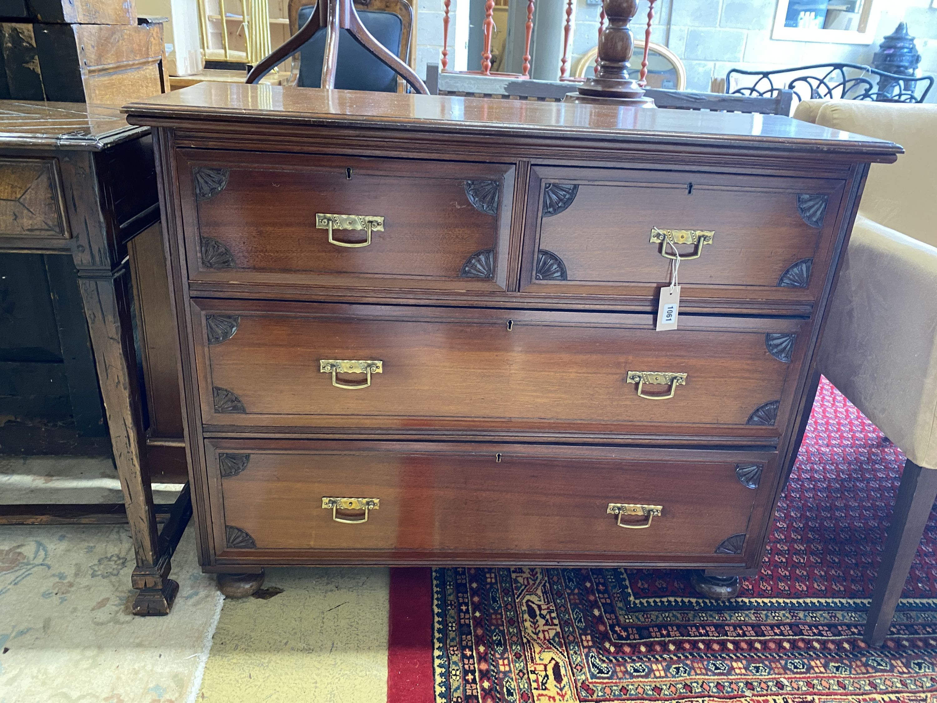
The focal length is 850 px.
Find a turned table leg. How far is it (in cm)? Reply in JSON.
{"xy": [126, 429], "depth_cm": 134.1}
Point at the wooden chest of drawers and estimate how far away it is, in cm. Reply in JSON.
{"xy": [491, 325], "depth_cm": 127.9}
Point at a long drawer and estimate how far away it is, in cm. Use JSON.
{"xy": [493, 370], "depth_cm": 131.0}
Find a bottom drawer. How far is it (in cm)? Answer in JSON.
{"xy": [487, 505], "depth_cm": 141.1}
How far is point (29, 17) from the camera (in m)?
1.469
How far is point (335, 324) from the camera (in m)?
1.268
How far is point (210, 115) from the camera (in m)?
1.130
